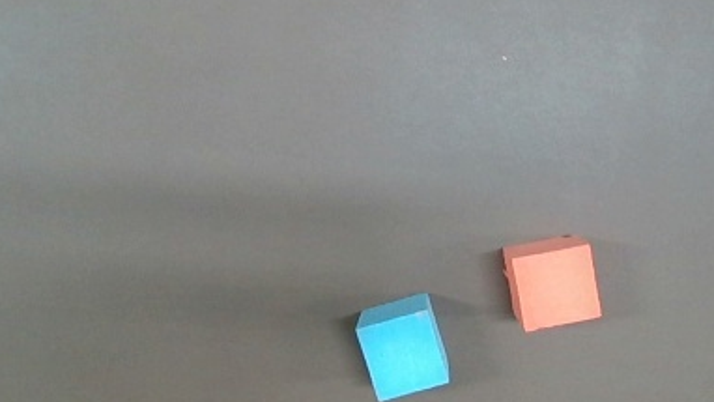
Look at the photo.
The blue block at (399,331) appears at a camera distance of 56.2 cm.
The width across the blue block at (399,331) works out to 6.0 cm.
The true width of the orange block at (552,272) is 6.7 cm.
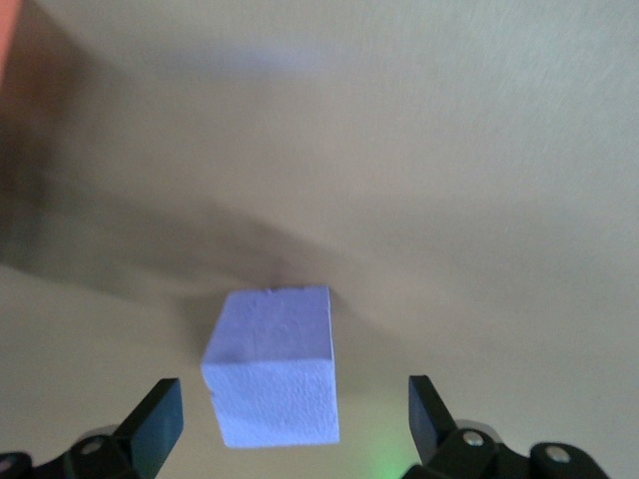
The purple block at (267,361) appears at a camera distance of 16.6 cm.
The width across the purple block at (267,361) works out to 5.7 cm.
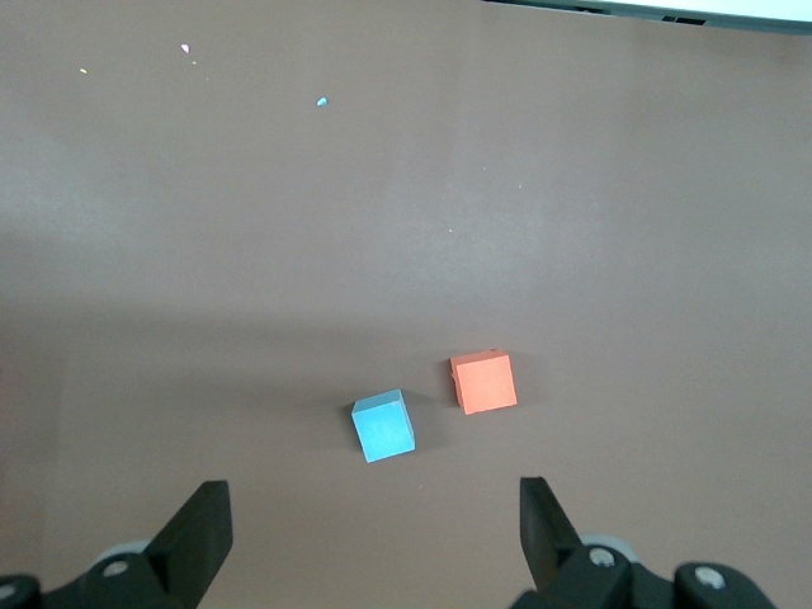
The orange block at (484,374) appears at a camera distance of 56.2 cm.
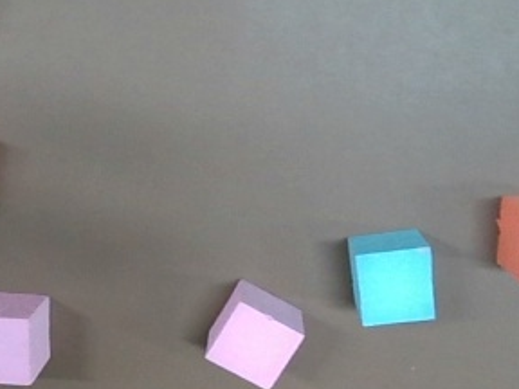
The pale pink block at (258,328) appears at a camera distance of 57.4 cm.
